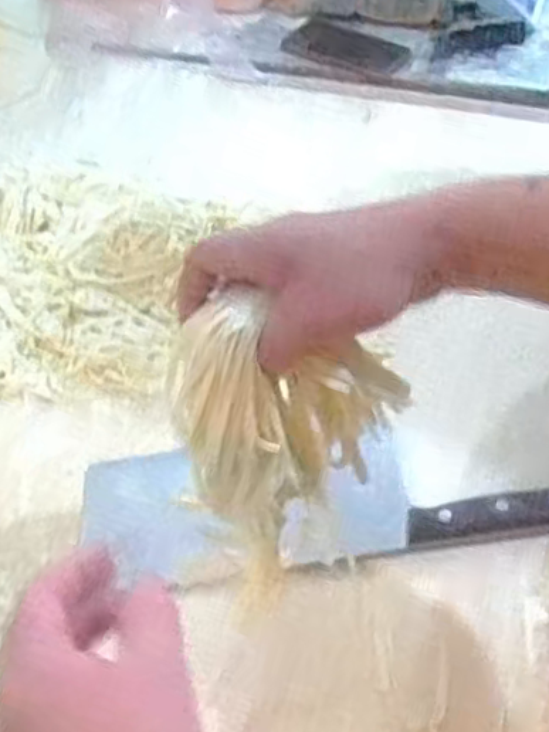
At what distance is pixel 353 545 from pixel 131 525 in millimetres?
159

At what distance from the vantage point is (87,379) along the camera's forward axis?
28.61 inches

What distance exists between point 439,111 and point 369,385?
27.52 inches

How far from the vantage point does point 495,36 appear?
117.1 cm

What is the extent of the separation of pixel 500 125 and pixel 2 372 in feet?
2.110

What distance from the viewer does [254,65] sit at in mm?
1150

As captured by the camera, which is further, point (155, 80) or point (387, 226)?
point (155, 80)

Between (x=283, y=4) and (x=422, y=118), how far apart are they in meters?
0.369

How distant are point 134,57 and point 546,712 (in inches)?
37.57

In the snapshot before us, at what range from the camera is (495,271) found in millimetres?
360

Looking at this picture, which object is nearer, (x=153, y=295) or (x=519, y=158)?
(x=153, y=295)

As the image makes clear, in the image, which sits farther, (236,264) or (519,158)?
(519,158)

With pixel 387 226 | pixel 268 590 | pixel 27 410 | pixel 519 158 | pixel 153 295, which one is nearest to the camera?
pixel 387 226

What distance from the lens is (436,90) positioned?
110.5cm

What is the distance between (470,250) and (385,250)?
3.5cm

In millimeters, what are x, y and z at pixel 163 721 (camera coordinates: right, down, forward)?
(-35, 114, 292)

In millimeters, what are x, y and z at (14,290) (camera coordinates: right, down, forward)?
(-231, -69, 781)

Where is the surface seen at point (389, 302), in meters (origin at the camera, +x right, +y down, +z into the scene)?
(0.049, -0.027, 0.367)

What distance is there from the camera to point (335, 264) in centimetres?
36.9

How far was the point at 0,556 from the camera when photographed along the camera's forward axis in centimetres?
62.0

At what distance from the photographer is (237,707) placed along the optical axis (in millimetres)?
529

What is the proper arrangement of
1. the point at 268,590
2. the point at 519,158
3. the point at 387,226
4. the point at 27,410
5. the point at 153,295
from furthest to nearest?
the point at 519,158 > the point at 153,295 > the point at 27,410 > the point at 268,590 > the point at 387,226

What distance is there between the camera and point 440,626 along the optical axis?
1.867 feet
